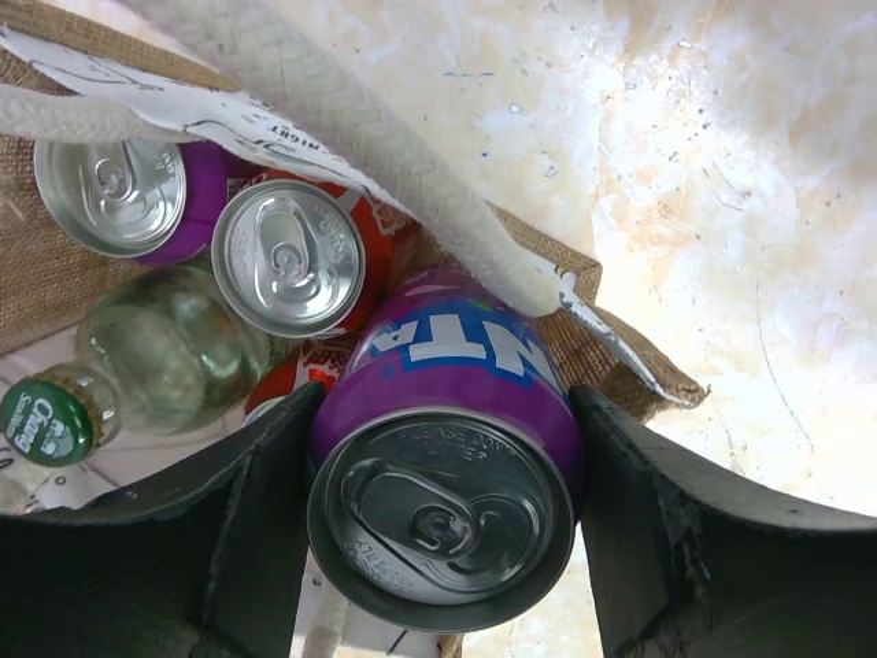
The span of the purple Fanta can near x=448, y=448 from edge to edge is 56 mm.
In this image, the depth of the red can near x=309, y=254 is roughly 179 mm.
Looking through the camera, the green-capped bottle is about 178 mm away.
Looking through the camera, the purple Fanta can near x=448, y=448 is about 101 mm away.
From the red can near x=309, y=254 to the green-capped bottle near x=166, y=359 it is 59 mm.
